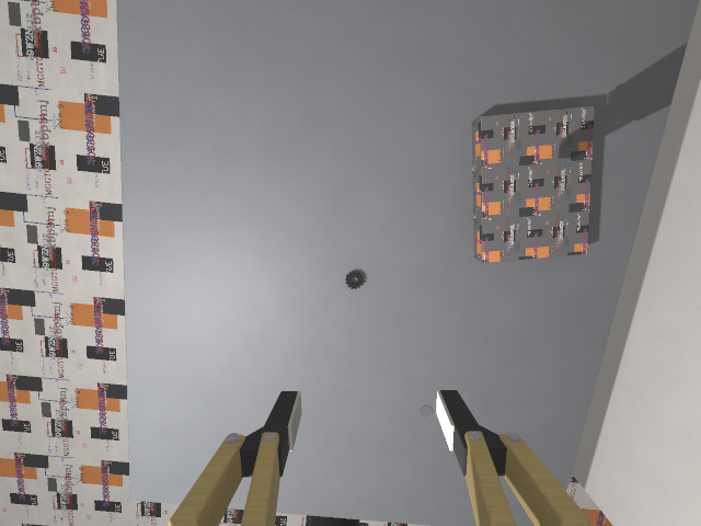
viewer distance to the gear located at (354, 284) = 468 mm
the spot at (33, 437) depth value = 1288 mm
the box located at (531, 183) to the spot at (171, 57) straight line = 471 mm
Distance (the gear located at (354, 284), the spot at (459, 130)) = 243 mm
